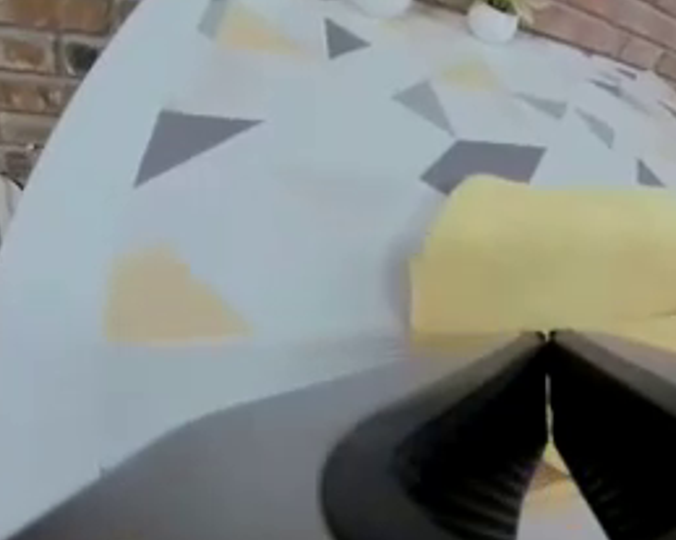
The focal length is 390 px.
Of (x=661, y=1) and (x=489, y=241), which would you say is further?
(x=661, y=1)

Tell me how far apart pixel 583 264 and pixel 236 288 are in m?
0.178

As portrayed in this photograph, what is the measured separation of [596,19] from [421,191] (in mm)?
494

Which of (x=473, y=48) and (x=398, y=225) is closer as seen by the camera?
(x=398, y=225)

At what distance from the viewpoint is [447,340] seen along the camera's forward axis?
6.73 inches

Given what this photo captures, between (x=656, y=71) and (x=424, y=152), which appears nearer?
(x=424, y=152)

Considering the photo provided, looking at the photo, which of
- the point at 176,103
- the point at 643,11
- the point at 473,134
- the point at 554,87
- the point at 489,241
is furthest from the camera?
the point at 643,11

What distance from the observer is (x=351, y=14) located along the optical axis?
34.6 centimetres

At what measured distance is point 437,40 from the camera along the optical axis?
35.2 centimetres

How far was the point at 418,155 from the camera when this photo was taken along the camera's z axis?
23.9 cm

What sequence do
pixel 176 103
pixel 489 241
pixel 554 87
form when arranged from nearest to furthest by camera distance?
pixel 489 241 → pixel 176 103 → pixel 554 87

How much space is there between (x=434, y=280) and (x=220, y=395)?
0.097 meters

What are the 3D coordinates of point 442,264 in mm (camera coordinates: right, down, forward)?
(48, -1, 186)

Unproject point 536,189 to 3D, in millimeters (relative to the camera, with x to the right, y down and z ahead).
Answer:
(127, -50, 234)

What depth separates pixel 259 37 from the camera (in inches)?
11.28

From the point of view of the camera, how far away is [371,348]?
0.542 ft

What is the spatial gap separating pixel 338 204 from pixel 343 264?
0.119 ft

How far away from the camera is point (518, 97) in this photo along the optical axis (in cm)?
31.6

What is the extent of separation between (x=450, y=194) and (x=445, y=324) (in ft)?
0.276

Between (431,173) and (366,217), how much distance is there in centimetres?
5.8

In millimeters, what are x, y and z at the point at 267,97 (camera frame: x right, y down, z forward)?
(-50, -103, 245)

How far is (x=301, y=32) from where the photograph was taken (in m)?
0.302

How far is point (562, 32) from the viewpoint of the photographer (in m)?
0.435
